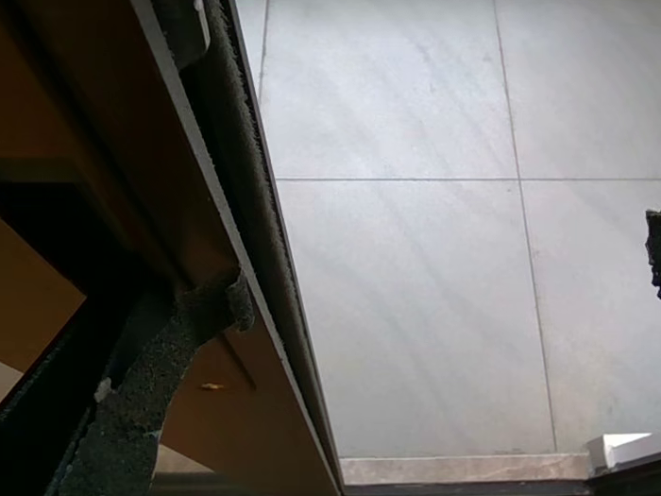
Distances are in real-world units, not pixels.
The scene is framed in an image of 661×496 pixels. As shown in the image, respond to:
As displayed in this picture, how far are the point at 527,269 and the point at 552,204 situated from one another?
181 mm

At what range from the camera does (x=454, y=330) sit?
1252 mm

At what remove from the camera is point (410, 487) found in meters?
1.111

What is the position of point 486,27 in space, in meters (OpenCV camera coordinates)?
(0.411, -0.577, 1.572)

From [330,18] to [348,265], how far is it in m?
0.691

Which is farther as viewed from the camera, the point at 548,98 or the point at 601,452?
the point at 548,98

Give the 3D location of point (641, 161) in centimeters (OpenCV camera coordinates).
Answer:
(75.4, -21.0, 141.5)

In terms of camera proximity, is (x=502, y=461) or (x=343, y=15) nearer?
(x=502, y=461)

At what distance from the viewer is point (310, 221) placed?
53.44 inches

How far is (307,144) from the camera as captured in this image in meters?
1.438

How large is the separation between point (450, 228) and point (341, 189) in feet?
0.863

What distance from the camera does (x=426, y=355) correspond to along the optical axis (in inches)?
48.51

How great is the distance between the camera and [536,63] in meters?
1.529

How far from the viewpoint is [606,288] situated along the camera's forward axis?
1.283m

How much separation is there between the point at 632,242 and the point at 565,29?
0.626 m

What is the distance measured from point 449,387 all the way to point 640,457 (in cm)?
38.0

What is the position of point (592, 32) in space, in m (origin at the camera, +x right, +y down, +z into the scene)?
(0.699, -0.574, 1.571)

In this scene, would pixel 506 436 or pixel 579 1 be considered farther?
pixel 579 1

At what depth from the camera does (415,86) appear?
1498mm

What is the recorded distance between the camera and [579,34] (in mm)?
1568

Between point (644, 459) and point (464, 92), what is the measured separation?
94.3 cm
